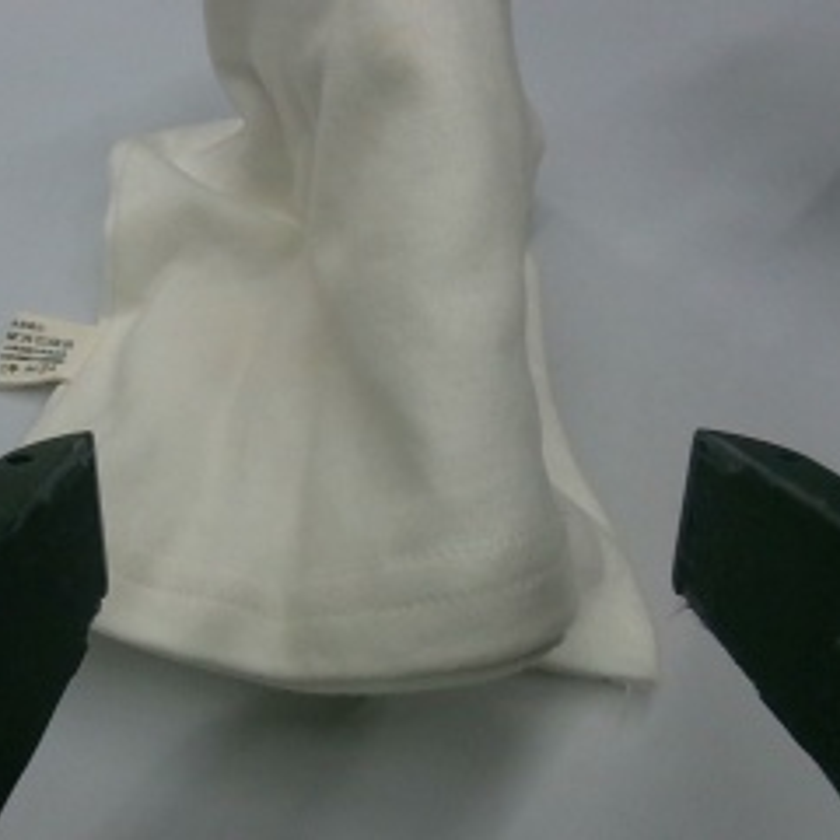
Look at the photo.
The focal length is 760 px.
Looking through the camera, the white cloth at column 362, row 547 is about 12.3 centimeters away.
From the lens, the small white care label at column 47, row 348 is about 19.2 centimeters away.
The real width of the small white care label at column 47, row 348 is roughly 2.0 centimeters.
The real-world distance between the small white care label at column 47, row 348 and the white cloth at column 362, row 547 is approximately 11.0 centimeters.
